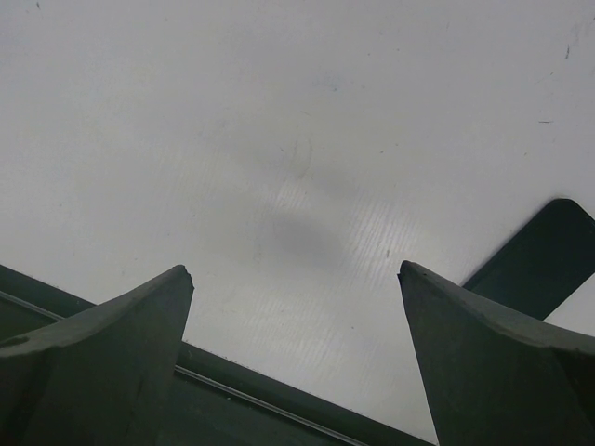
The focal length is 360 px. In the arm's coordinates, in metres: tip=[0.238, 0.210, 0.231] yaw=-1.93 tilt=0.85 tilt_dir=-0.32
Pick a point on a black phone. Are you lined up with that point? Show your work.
Black phone: pixel (546, 260)
Where the gripper would land if lowered vertically: (309, 237)
Offset right in the picture ≈ 0.232 m
Offset up in the picture ≈ -0.023 m
Picture right, in the arm's axes = (cos(yaw), sin(yaw)) = (cos(-1.93), sin(-1.93)) = (-0.352, -0.936)
Picture up, in the arm's axes = (-sin(yaw), cos(yaw)) = (0.936, -0.352)
Move = offset right × picture right + offset up × picture up = 0.232 × (-0.352, -0.936) + (-0.023) × (0.936, -0.352) = (-0.103, -0.209) m
New position = tip + move = (0.238, 0.210) + (-0.103, -0.209) = (0.135, 0.001) m
Distance to move = √((-0.103)² + (-0.209)²) = 0.233 m
Lined up (within 0.02 m)? 0.233 ≥ 0.02, so no
